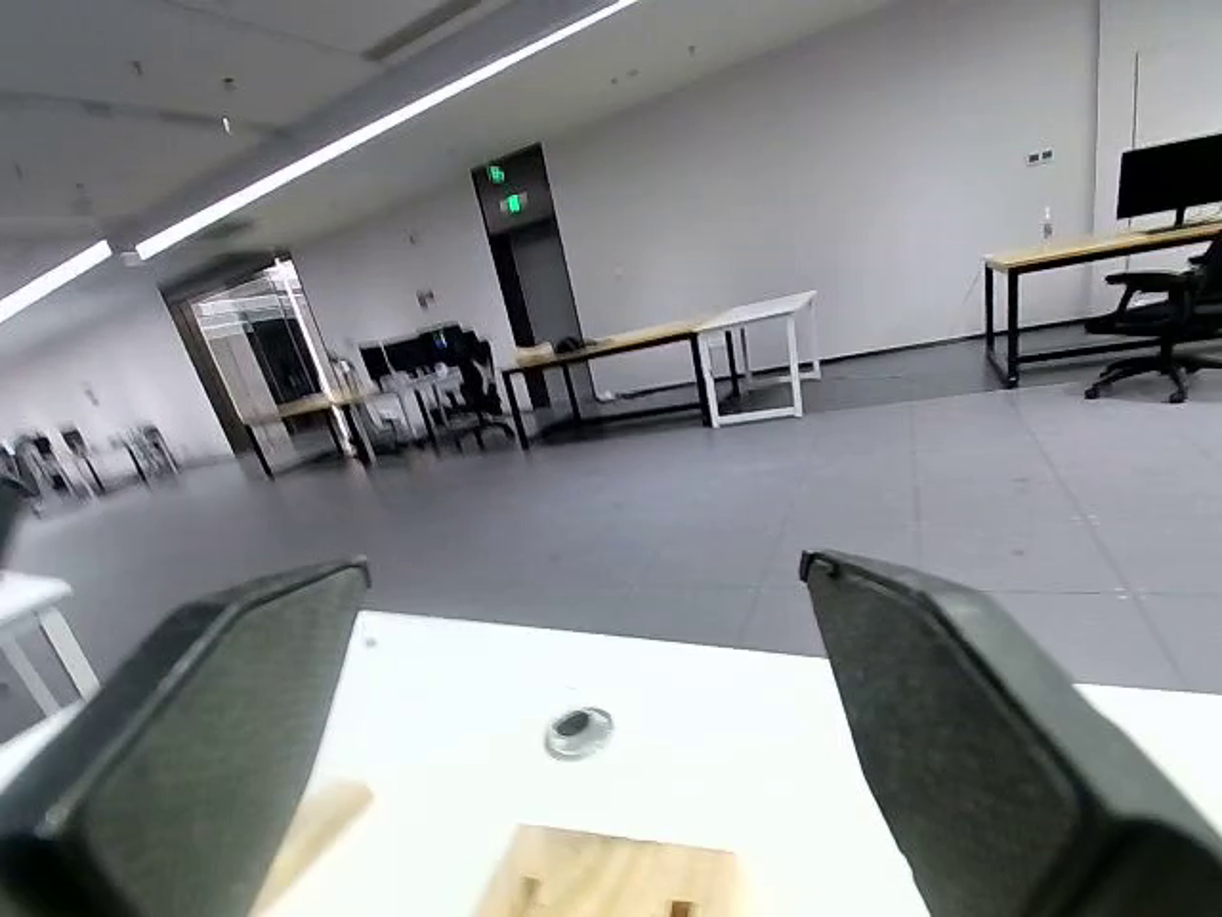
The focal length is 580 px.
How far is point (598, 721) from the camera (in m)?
0.40
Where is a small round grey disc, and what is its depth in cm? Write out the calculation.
Location: (579, 734)
Edge pixels: (547, 733), (610, 733)
Span in the image = 610 - 547 = 63 px
Physical span ≈ 4.6 cm
Distance = focal length * physical span / span in the image = 580 * 4.6 / 63 = 42.3 cm
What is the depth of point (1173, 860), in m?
0.04
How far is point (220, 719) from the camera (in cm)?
6.2
